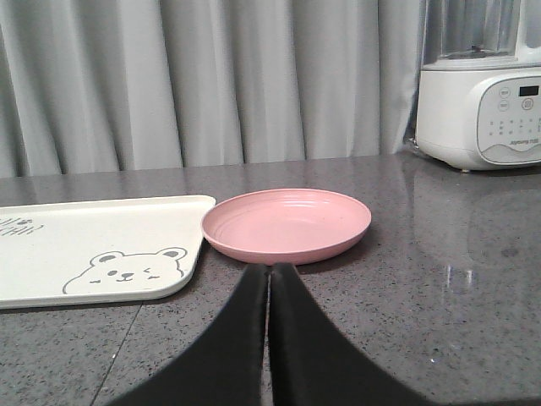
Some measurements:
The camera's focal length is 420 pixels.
To center on the pink plate, the arm must translate right.
Relative to my fingers, the tray at [100, 251] is on my left.
